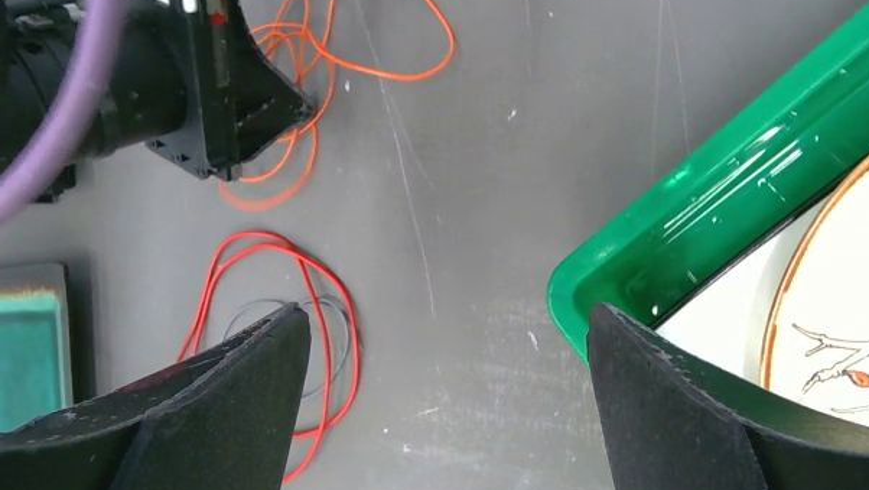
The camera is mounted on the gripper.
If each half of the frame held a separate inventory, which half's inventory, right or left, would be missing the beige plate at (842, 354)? left
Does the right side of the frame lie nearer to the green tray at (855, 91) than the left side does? yes
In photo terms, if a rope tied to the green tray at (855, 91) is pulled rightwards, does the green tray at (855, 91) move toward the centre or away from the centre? away from the centre
